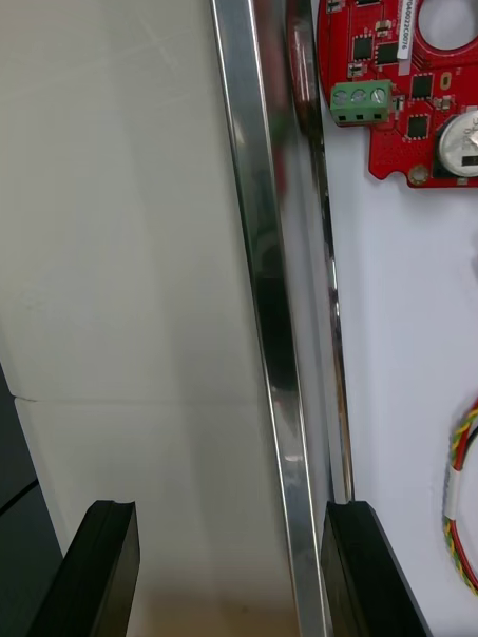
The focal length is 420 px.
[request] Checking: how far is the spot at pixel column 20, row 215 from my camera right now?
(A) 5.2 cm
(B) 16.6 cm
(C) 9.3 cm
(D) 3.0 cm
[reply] (B)
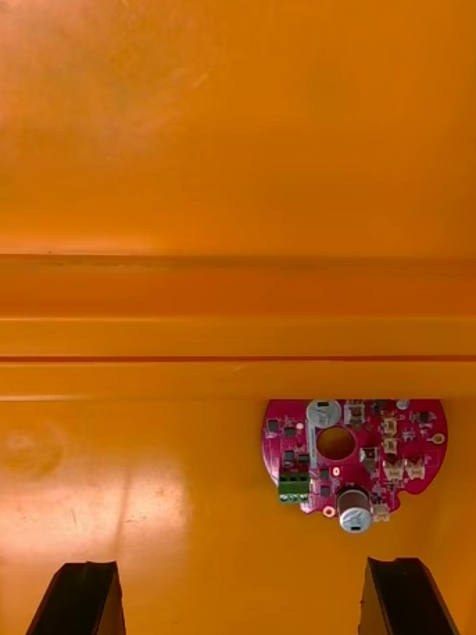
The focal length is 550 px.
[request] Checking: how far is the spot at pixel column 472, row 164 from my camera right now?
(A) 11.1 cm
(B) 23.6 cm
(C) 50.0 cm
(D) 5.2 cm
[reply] (B)
